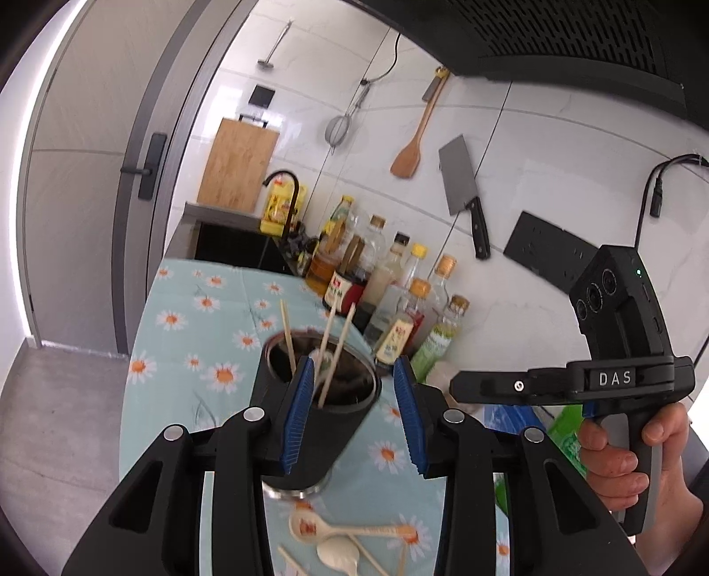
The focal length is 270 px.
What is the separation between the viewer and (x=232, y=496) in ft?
0.15

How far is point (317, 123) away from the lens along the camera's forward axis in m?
0.99

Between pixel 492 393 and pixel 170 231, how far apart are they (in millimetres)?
1230

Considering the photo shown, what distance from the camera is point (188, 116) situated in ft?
2.43

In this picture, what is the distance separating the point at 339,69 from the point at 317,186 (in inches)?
22.11

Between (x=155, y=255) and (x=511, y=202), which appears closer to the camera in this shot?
(x=511, y=202)

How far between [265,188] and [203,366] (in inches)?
35.52

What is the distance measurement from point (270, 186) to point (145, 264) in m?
0.67

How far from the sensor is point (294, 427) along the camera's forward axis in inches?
3.13

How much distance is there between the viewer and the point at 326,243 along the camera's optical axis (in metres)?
0.72

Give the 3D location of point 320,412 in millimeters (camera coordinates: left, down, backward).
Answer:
(25, 81, -179)

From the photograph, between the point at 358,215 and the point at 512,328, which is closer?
the point at 512,328

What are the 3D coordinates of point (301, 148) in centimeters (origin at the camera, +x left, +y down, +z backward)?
(23.1, -62.9, -102.4)

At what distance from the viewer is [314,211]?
43.34 inches

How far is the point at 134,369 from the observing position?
277 millimetres

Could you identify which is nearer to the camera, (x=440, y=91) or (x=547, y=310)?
(x=547, y=310)

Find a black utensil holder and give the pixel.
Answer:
(309,426)

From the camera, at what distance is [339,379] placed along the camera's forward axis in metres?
0.27
